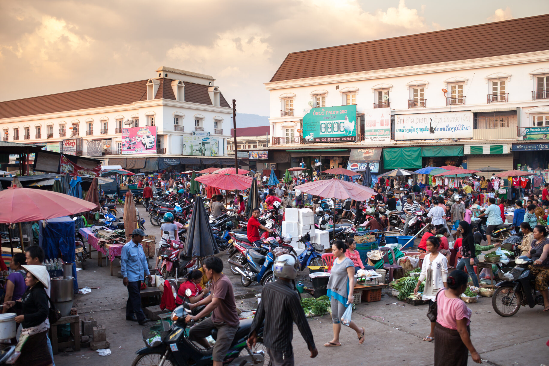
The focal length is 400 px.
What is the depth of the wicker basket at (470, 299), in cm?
723.0
